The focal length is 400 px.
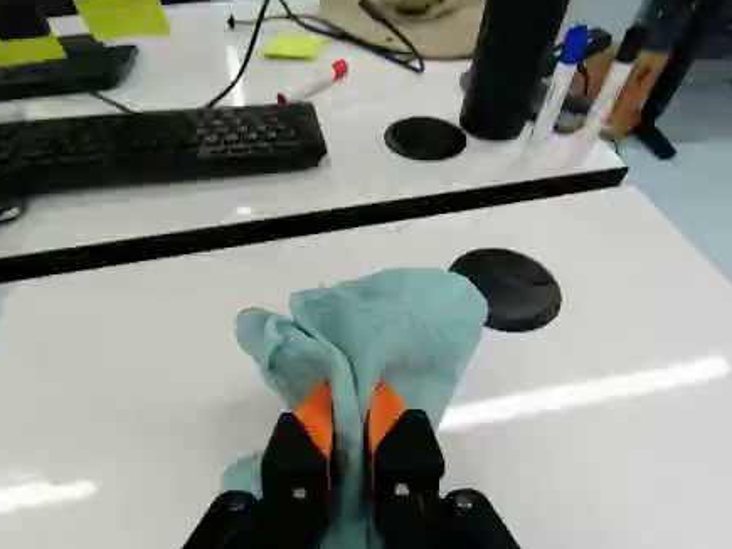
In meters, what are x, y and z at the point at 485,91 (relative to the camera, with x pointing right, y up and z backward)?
(0.122, 0.186, -0.450)

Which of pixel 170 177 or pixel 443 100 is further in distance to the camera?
pixel 443 100

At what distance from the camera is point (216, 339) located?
0.290 metres

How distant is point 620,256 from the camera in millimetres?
362

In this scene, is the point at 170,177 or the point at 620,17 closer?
the point at 170,177

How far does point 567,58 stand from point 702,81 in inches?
107.30

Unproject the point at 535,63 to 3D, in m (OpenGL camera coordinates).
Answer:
(0.162, 0.200, -0.424)

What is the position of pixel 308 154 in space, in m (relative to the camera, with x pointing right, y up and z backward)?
(-0.057, 0.117, -0.415)

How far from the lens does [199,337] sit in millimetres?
290

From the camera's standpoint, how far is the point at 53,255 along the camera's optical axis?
33.8 cm

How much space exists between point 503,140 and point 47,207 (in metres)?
0.472

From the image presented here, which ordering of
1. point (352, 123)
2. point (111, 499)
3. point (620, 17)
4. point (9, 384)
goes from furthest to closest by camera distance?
point (620, 17), point (352, 123), point (9, 384), point (111, 499)

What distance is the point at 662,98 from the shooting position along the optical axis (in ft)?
6.253

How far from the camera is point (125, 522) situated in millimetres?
201

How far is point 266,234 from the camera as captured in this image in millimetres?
381

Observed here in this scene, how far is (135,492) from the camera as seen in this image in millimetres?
212

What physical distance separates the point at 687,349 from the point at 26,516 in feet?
1.464

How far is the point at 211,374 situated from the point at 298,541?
190 mm

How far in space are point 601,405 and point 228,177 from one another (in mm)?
380

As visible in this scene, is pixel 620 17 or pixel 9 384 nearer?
pixel 9 384

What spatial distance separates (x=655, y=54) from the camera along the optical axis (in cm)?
178.8

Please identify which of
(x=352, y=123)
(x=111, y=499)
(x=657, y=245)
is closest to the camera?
(x=111, y=499)
